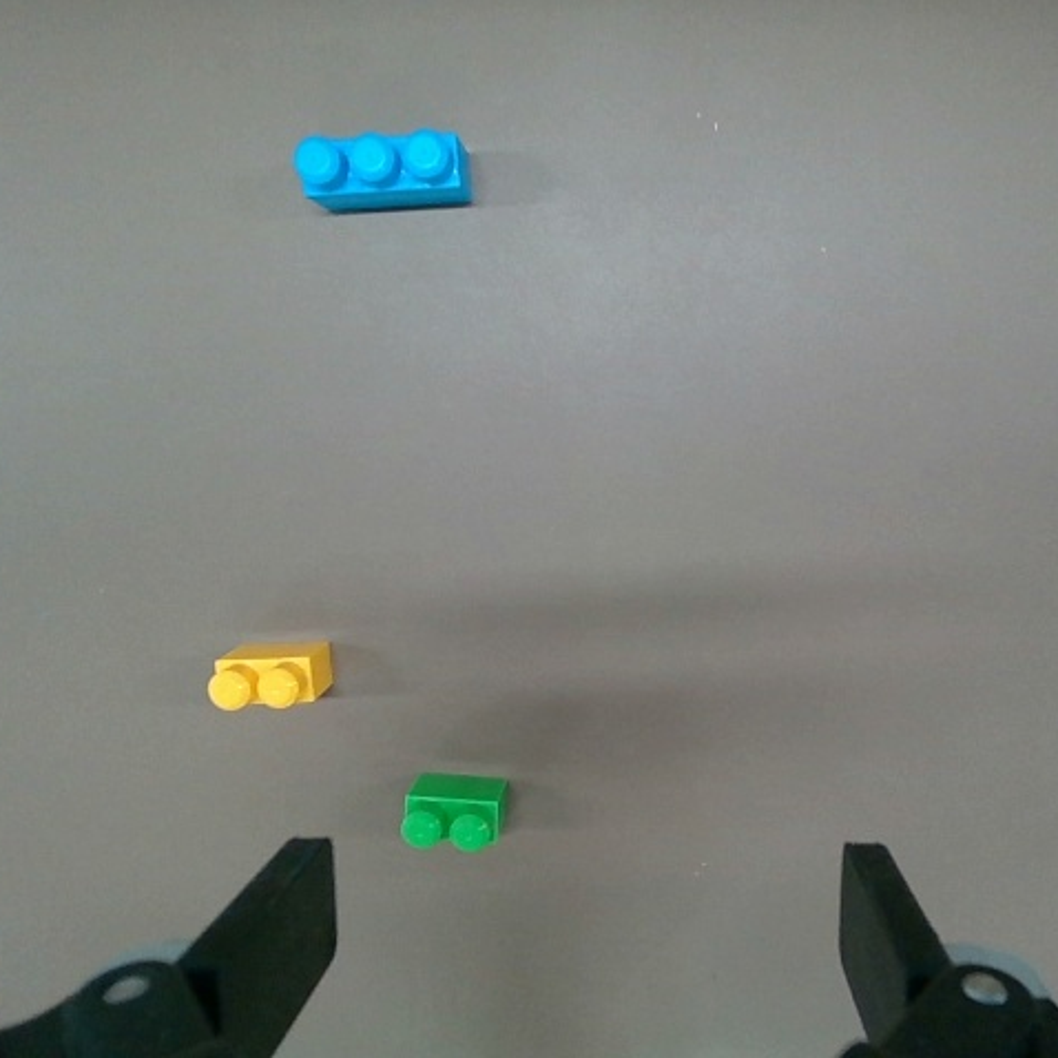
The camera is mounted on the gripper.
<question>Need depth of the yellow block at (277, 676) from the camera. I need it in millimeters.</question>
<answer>About 547 mm.</answer>
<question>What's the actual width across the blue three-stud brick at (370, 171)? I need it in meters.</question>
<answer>0.043 m</answer>
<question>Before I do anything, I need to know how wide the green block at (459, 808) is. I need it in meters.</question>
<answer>Around 0.065 m, I'd say.</answer>
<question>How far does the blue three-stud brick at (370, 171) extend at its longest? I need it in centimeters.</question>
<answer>Somewhere around 9.7 cm.</answer>
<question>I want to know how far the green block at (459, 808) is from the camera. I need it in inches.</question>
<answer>22.5 in.</answer>
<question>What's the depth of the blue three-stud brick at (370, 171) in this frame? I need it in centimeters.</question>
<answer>I'd say 50.2 cm.</answer>
